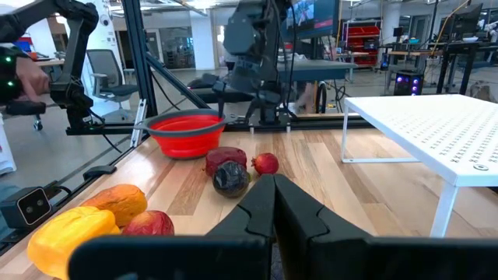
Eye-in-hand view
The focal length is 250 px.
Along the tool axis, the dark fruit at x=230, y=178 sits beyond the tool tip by 26 centimeters.
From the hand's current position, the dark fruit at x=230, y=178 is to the left.
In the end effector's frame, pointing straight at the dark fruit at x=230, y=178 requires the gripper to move down.
